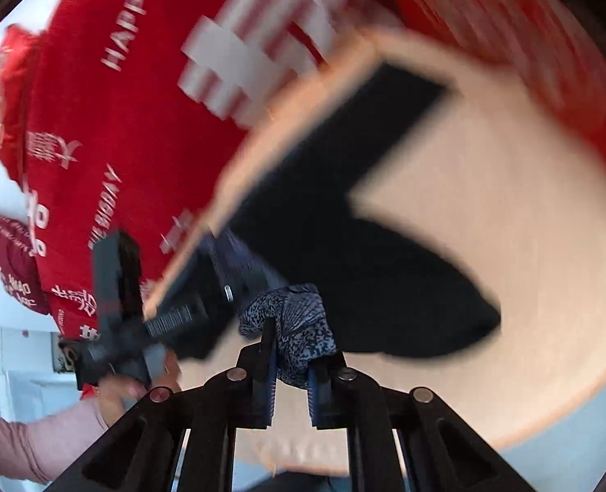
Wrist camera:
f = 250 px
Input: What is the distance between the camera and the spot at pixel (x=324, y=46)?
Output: 29.0 centimetres
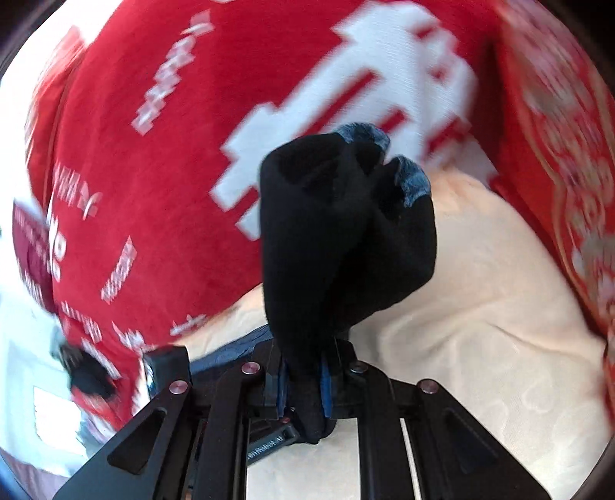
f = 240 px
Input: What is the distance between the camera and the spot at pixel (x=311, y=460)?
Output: 18.8 centimetres
